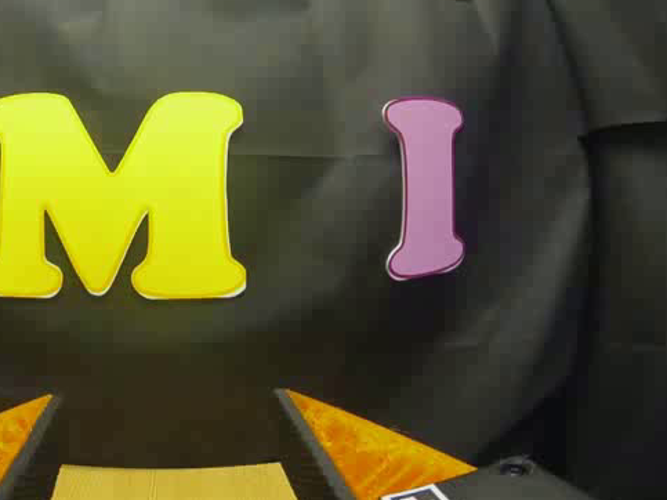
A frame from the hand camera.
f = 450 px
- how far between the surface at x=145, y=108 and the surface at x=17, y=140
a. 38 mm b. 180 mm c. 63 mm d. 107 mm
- b.
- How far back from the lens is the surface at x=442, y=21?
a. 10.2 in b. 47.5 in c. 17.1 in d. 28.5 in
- d.
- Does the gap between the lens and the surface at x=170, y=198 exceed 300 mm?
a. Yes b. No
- a.
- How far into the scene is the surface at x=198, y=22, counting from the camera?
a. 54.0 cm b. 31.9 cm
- a.
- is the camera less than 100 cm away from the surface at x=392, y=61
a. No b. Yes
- b.
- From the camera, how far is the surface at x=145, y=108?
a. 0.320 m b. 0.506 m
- b.
